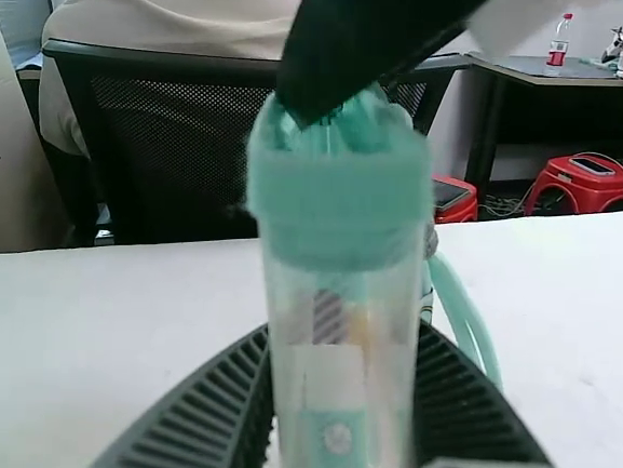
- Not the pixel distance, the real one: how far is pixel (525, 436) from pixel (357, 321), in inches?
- Approx. 1.4 in
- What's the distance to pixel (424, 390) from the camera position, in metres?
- Approx. 0.100 m
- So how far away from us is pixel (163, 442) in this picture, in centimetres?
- Approx. 8.9 cm
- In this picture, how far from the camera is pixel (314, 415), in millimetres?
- Approx. 105 mm
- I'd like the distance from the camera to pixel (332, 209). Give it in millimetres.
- Approx. 90 mm
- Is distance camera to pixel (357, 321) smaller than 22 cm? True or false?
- True
